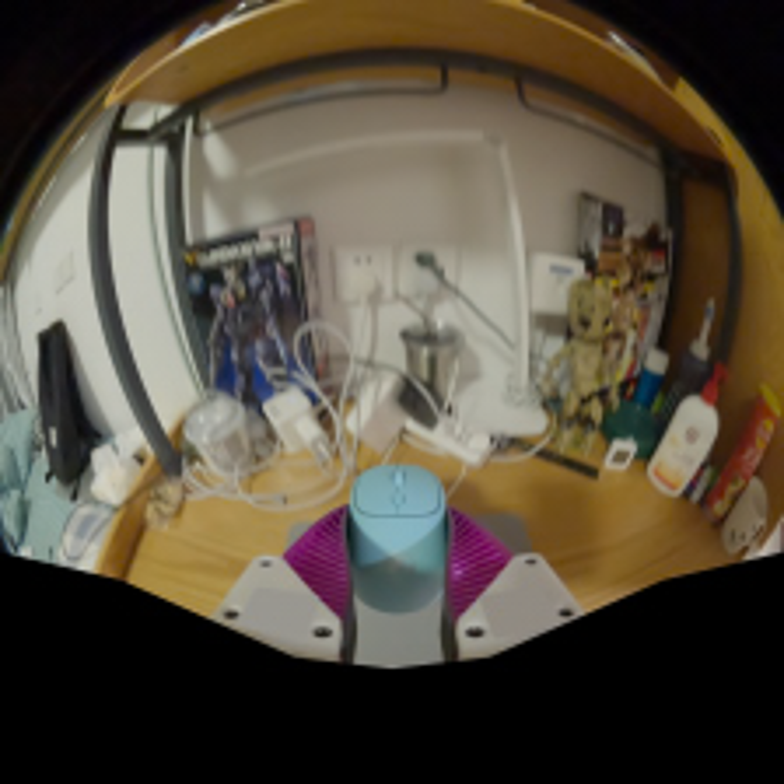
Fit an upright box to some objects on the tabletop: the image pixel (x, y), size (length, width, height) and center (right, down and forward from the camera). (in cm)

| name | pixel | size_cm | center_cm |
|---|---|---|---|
| white power strip | [453, 439] | [11.4, 3.7, 4.1] | [7.5, 6.7, 40.0] |

